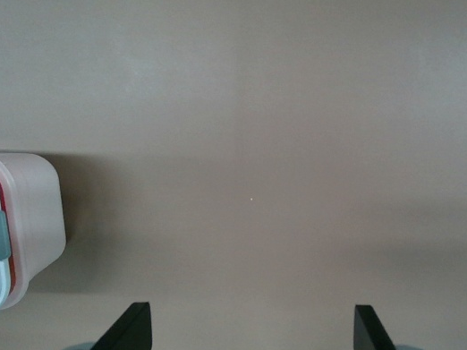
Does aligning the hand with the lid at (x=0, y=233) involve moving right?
No
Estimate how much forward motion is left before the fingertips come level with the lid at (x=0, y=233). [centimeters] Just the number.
27.9
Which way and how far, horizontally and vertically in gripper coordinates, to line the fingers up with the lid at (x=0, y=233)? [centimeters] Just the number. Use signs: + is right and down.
[-34.6, 3.1]
